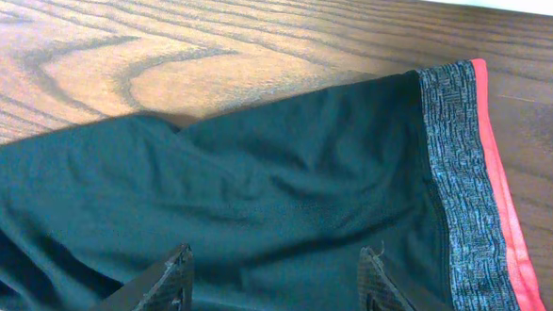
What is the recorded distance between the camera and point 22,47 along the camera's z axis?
0.913ft

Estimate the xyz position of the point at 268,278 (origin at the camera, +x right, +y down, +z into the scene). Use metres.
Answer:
(-0.006, 0.095, 0.234)

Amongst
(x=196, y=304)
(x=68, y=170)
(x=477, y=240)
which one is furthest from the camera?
(x=68, y=170)

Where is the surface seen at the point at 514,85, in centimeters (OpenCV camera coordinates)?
(17.4, -5.1, 22.2)

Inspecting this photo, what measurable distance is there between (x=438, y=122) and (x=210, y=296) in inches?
8.59

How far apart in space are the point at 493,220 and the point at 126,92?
0.302 m

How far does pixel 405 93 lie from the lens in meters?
0.229

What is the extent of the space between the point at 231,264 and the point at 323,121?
0.435ft

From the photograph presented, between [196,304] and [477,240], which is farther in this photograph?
[196,304]

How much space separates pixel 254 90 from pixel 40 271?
0.785 ft

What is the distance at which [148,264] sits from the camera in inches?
9.69

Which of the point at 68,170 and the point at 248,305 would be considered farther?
the point at 68,170

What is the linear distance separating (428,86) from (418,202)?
0.086 m

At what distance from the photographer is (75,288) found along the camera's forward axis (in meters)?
0.252

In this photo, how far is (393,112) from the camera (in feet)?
0.753

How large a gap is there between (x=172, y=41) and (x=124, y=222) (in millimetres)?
157

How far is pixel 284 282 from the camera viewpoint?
232 mm

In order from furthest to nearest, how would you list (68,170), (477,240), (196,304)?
(68,170)
(196,304)
(477,240)

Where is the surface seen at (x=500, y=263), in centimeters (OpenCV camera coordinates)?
(15.7, 7.6, 21.2)

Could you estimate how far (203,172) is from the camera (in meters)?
0.246

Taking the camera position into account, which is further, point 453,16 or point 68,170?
point 68,170

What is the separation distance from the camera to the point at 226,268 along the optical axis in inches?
9.39

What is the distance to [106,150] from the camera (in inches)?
10.20
